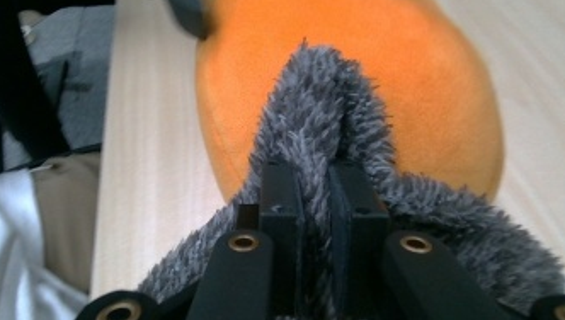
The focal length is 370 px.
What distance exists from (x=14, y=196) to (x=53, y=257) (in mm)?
65

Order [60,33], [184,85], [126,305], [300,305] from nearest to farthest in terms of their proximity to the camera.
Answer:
[126,305] → [300,305] → [184,85] → [60,33]

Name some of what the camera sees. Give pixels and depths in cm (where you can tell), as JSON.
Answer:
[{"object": "pinched fur", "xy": [336, 96], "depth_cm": 9.7}, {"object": "ball", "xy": [387, 40]}]

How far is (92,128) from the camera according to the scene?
1.150 m

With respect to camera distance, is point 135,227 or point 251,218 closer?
point 251,218

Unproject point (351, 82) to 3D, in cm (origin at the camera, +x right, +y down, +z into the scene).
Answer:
(1.9, -2.1, 10.2)

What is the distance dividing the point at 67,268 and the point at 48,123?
250mm

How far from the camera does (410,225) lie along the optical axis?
9.3 centimetres

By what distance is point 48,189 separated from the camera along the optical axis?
30.4cm

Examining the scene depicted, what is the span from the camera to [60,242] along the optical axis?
28.5 cm

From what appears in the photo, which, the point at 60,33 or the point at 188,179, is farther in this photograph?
the point at 60,33

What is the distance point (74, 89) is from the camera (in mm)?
1264

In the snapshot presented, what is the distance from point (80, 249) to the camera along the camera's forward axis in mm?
286

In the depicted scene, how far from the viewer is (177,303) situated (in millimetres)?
64

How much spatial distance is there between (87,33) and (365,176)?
1.650 metres

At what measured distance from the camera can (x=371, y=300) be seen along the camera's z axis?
0.241ft

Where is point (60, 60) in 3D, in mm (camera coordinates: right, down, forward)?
(-827, -371, 1339)

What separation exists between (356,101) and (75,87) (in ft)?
4.611
